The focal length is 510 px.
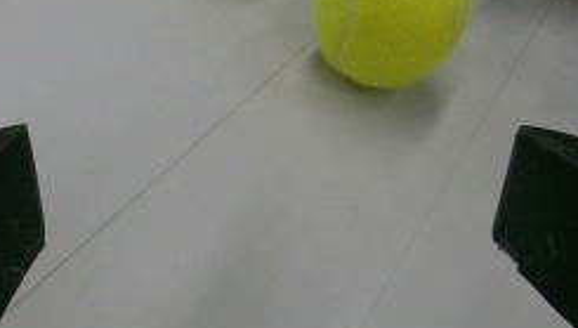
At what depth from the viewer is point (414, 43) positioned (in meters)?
0.216

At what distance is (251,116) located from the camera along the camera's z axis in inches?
8.92

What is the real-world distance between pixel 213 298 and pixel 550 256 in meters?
0.109

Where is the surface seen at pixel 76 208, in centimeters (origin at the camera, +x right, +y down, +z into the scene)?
(-7.6, 1.6, 17.7)

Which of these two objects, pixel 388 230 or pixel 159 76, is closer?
pixel 388 230

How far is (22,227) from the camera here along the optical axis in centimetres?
8.4

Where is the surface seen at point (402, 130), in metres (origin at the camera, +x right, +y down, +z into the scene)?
(0.051, -0.015, 0.242)

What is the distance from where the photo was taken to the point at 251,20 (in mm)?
274

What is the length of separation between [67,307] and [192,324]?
40mm

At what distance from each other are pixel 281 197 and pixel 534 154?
0.121m

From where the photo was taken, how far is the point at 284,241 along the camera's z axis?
0.615ft

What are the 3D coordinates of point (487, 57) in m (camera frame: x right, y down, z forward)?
(0.108, -0.058, 0.297)

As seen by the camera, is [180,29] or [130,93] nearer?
[130,93]

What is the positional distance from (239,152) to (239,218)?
0.033 metres

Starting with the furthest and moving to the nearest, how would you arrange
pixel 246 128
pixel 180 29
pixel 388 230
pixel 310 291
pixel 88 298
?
pixel 180 29 → pixel 246 128 → pixel 388 230 → pixel 310 291 → pixel 88 298

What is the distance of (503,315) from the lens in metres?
0.187

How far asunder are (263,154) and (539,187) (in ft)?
0.446

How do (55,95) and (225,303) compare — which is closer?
(225,303)

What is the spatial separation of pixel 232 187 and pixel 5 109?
99mm

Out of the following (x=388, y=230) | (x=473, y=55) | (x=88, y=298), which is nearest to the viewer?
(x=88, y=298)

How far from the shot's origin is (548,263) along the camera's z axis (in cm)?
8.6

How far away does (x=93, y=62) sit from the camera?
0.751ft

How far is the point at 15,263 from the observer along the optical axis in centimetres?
8.1
